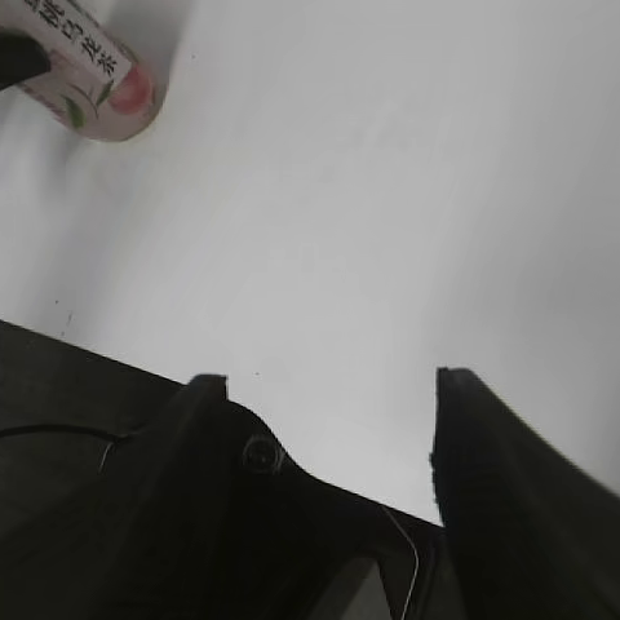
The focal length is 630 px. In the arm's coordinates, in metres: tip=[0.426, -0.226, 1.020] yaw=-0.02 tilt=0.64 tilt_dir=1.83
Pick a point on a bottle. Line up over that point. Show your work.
Bottle: pixel (83, 74)
Going straight down, the gripper lands at: (412, 409)
Gap right in the image ≈ -0.170 m
Gap up in the image ≈ 0.186 m
Image right, in the arm's axes = (cos(yaw), sin(yaw)) = (cos(-0.02), sin(-0.02)) = (1.000, -0.020)
Image up, in the arm's axes = (-sin(yaw), cos(yaw)) = (0.020, 1.000)
Move = gap right * image right + gap up * image up = -0.170 * (1.000, -0.020) + 0.186 * (0.020, 1.000) = (-0.166, 0.189) m
New position = tip + move = (0.426, -0.226) + (-0.166, 0.189) = (0.260, -0.037) m
Distance to move = sqrt((-0.166)^2 + 0.189^2) = 0.252 m
Lined up to begin with (within 0.02 m)? 0.252 >= 0.02, so no
